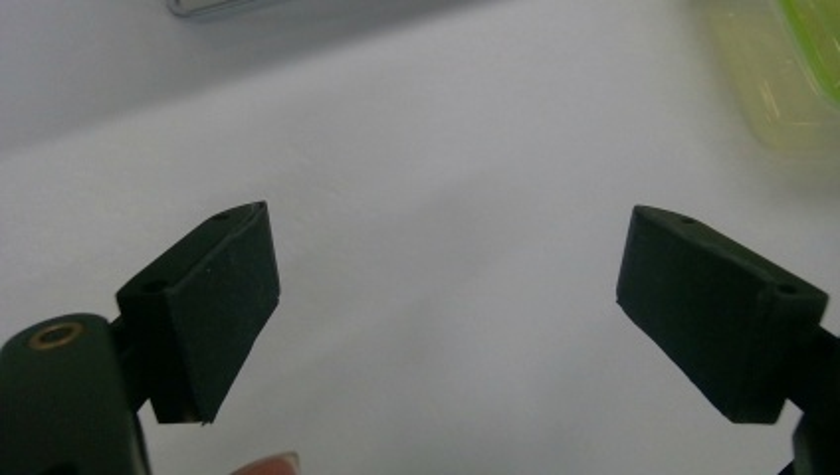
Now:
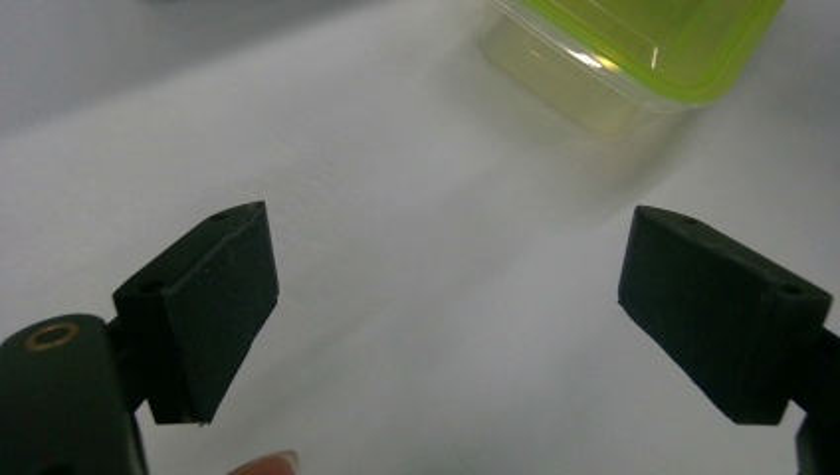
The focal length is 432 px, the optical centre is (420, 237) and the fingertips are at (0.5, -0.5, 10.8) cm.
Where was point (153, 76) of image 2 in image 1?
[186, 90]
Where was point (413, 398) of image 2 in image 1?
[412, 399]
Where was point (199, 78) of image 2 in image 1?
[228, 93]
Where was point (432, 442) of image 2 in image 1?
[430, 442]
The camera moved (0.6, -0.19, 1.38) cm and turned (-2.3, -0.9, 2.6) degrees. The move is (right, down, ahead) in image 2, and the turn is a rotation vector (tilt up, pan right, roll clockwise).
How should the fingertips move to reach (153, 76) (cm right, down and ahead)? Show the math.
Same point in image 1: (186, 90)
Lens distortion: small
Without the rotation = (186, 90) rotated by (2.3, 0.9, -2.6) degrees = (185, 82)
Parallax in x = 185 - 153 = 32 px
Pixels from centre = 185 - 420 = -235 px
Depth = (focal length · move right - pixels from centre · move ahead) / parallax = (432 · 0.6 - (-235) · 1.38) / 32 = (259.2 - (-324.3)) / 32 = 583.5 / 32 = 18.2 cm
Right of the camera ≈ -11.4 cm
Down from the camera ≈ -6.9 cm
Offset = (right, down, depth) - fingertips = (-11.4, -6.9, 18.2) - (0.5, -0.5, 10.8) = (-11.9, -6.4, 7.4) cm
Between the fingers? no
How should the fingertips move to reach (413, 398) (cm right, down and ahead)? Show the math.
Same point in image 1: (412, 399)
Lens distortion: small
Without the rotation = (412, 399) rotated by (2.3, 0.9, -2.6) degrees = (426, 380)
Parallax in y = 380 - 398 = -18 px
Pixels from centre = 380 - 237 = 143 px
Depth = (focal length · move down - pixels from centre · move ahead) / parallax = (432 · (-0.19) - 143 · 1.38) / (-18) = (-82.08 - 197.34) / (-18) = -279.42 / (-18) = 15.5 cm
Right of the camera = (x - centre x) · depth / focal length = (413 - 420) · 15.5 / 432 = -0.3 cm
Down from the camera = (y - centre y) · depth / focal length = (398 - 237) · 15.5 / 432 = 5.8 cm
Offset = (right, down, depth) - fingertips = (-0.3, 5.8, 15.5) - (0.5, -0.5, 10.8) = (-0.8, 6.3, 4.7) cm
Between the fingers? no
